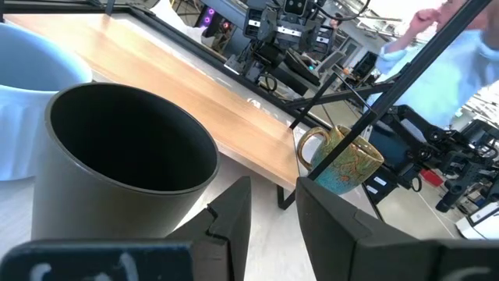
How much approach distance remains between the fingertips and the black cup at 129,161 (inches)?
1.8

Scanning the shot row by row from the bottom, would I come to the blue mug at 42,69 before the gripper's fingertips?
no

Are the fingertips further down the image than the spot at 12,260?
no

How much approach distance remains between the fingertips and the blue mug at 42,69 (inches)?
4.9

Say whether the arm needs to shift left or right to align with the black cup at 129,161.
left

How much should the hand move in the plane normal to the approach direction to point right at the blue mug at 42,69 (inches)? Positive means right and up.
(-7.5, 1.6)

